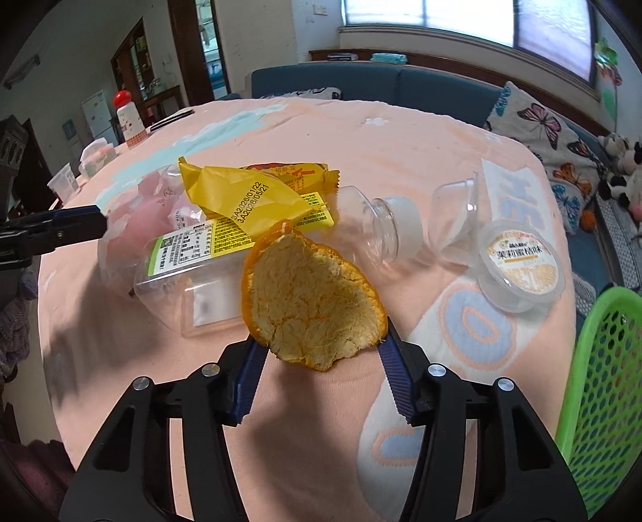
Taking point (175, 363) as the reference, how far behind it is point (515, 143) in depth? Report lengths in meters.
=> 0.189 m
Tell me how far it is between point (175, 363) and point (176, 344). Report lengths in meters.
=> 0.013 m
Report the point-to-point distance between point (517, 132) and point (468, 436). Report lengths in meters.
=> 1.072 m
